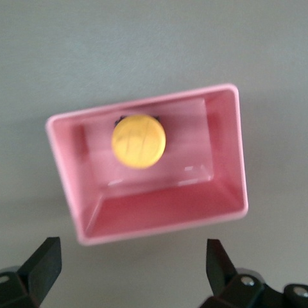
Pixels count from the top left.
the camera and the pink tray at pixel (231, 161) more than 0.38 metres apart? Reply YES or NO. NO.
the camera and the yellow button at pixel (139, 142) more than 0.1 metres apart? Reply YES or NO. YES.
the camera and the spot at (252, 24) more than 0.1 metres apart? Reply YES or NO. YES.
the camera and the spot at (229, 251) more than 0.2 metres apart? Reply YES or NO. YES.
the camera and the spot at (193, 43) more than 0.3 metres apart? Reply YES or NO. NO.
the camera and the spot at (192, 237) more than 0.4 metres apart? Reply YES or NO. NO.
